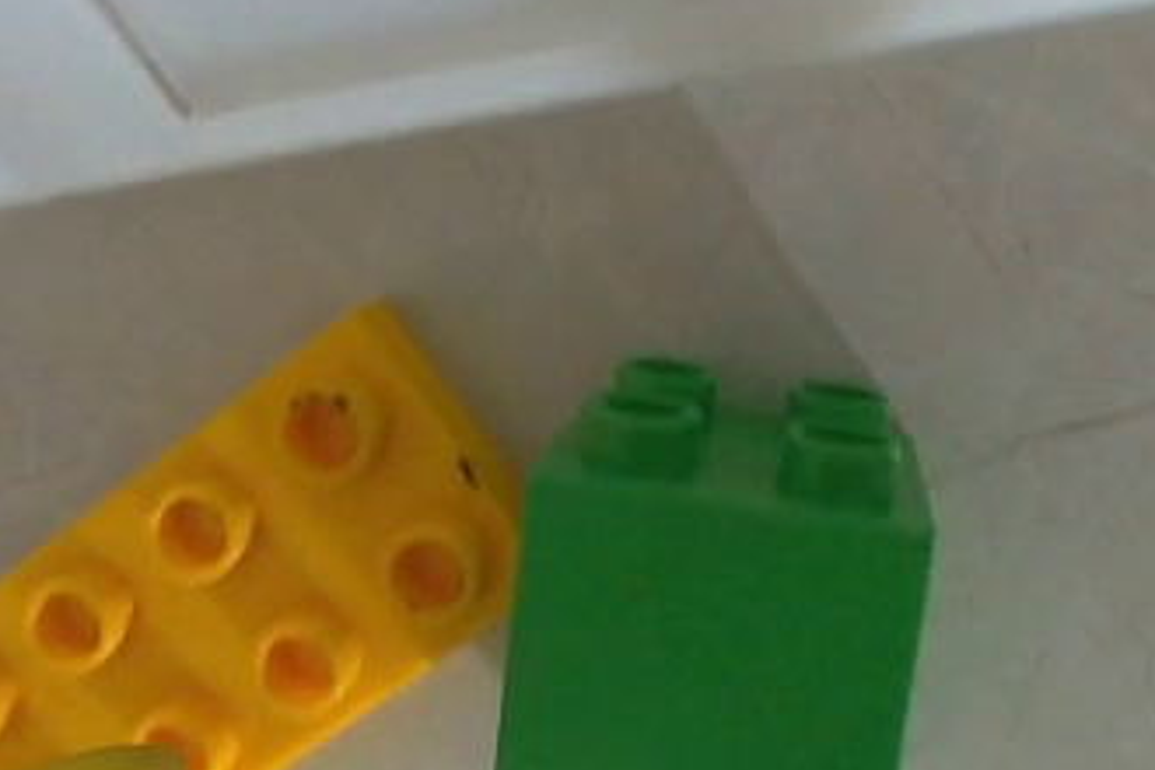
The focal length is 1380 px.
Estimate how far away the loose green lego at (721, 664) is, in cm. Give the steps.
Physical size ≈ 3.1 cm
Edges: (510, 633), (911, 693)
Size in pixels = √((911 − 510)² + (693 − 633)²) = 405 px
Distance = focal length × physical size ÷ size in pixels = 1380 × 3.1 ÷ 405 = 10.6 cm
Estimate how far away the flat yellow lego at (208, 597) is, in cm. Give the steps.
Physical size ≈ 3.1 cm
Edges: (123, 485), (320, 745)
Size in pixels = √((320 − 123)² + (745 − 485)²) = 326 px
Distance = focal length × physical size ÷ size in pixels = 1380 × 3.1 ÷ 326 = 13.1 cm
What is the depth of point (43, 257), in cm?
13.9
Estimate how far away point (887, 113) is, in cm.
12.9
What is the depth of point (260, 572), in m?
0.130
